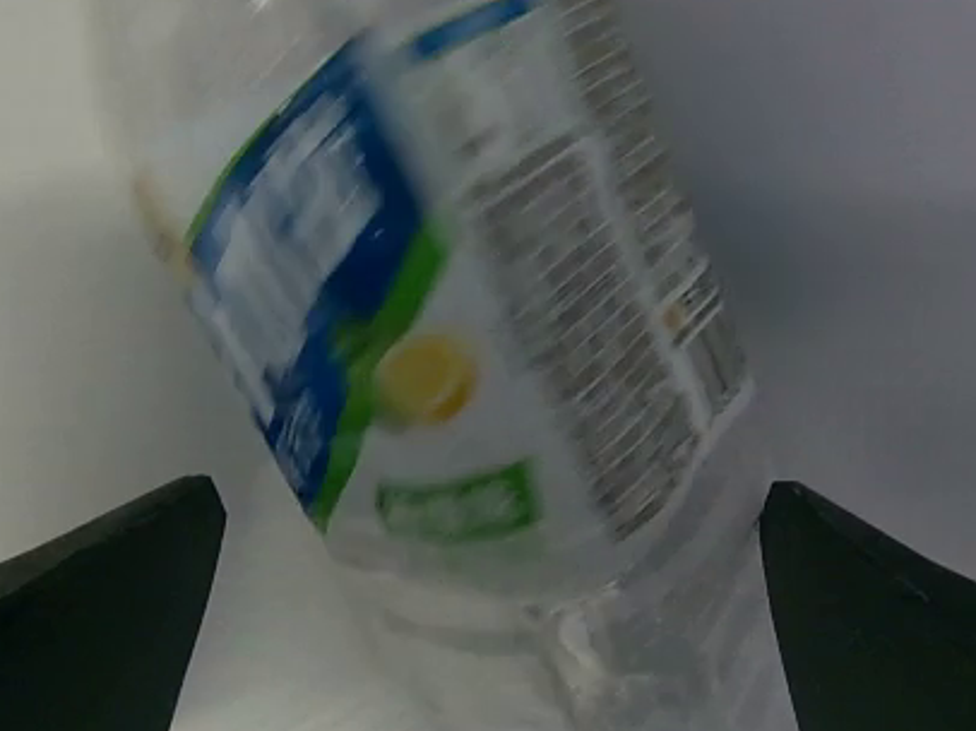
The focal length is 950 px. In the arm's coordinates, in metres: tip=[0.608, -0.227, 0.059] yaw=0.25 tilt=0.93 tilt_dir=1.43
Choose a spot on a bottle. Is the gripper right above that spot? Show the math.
Bottle: at (455, 342)
Spot straight below the gripper: (484, 501)
Error right in the image ~ -0.020 m
Error up in the image ~ 0.025 m
Image right, in the arm's axes = (cos(yaw), sin(yaw)) = (cos(0.25), sin(0.25)) = (0.969, 0.247)
Image up, in the arm's axes = (-sin(yaw), cos(yaw)) = (-0.247, 0.969)
Move = error right * image right + error up * image up = -0.020 * (0.969, 0.247) + 0.025 * (-0.247, 0.969) = (-0.026, 0.019) m
Target = tip + move = (0.608, -0.227) + (-0.026, 0.019) = (0.582, -0.208) m
Distance to move = sqrt((-0.026)**2 + 0.019**2) = 0.032 m
Lined up (within 0.02 m)? 0.032 >= 0.02, so no
